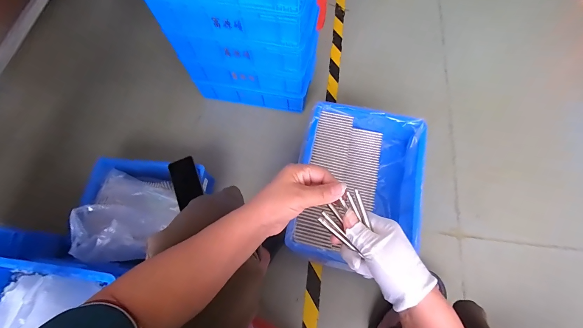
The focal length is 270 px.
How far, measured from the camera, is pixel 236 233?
31.2 centimetres

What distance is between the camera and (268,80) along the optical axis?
857 millimetres

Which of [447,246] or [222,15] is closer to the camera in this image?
[222,15]

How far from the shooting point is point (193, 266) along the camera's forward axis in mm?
306

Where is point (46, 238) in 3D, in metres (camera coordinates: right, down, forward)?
(-0.631, 0.192, 0.686)

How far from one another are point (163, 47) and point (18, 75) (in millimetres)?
645

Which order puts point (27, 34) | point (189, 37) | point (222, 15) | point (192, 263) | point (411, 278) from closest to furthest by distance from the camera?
point (411, 278), point (192, 263), point (222, 15), point (189, 37), point (27, 34)

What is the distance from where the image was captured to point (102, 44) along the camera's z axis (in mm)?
1235

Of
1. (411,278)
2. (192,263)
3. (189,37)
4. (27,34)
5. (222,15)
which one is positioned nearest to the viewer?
(411,278)

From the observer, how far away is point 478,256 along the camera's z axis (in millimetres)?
752

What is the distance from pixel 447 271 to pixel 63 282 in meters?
0.938

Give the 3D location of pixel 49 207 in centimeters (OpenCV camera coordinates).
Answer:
(-96.8, 17.5, 106.1)

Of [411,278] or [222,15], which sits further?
[222,15]

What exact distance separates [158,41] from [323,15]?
0.910 metres

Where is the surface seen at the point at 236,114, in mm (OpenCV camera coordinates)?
(-206, -187, 997)

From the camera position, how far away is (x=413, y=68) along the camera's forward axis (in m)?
1.009

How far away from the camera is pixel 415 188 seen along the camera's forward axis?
65.9cm

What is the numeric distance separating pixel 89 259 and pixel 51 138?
75.7cm

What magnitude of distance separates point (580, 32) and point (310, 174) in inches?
55.33

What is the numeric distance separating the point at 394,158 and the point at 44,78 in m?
1.328

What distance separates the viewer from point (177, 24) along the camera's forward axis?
708mm

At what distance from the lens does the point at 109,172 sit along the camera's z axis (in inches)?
30.78

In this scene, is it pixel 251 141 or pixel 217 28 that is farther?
pixel 251 141
